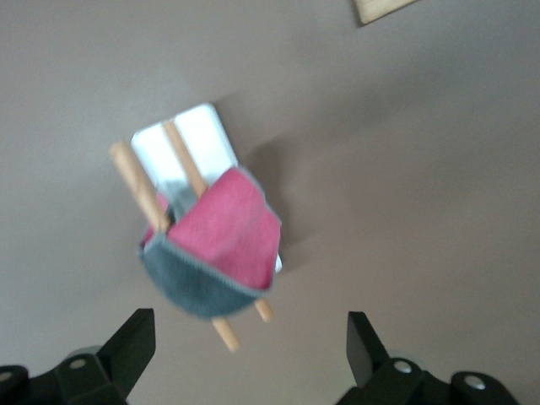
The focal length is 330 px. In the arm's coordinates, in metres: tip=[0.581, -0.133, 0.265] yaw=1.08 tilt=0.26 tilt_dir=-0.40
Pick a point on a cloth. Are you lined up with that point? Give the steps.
Cloth: pixel (220, 245)
Going straight down, the gripper lands at: (257, 210)
Gap right in the picture ≈ -0.034 m
Gap up in the picture ≈ -0.021 m
Picture right, in the arm's axes = (cos(yaw), sin(yaw)) = (cos(1.08), sin(1.08)) = (0.471, 0.882)
Picture up, in the arm's axes = (-sin(yaw), cos(yaw)) = (-0.882, 0.471)
Move = gap right × picture right + gap up × picture up = -0.034 × (0.471, 0.882) + (-0.021) × (-0.882, 0.471) = (0.003, -0.040) m
Goal = tip + move = (0.581, -0.133) + (0.003, -0.040) = (0.584, -0.173) m
Length of the move = √(0.003² + (-0.040)²) = 0.040 m
Lined up (within 0.02 m)? 0.040 ≥ 0.02, so no
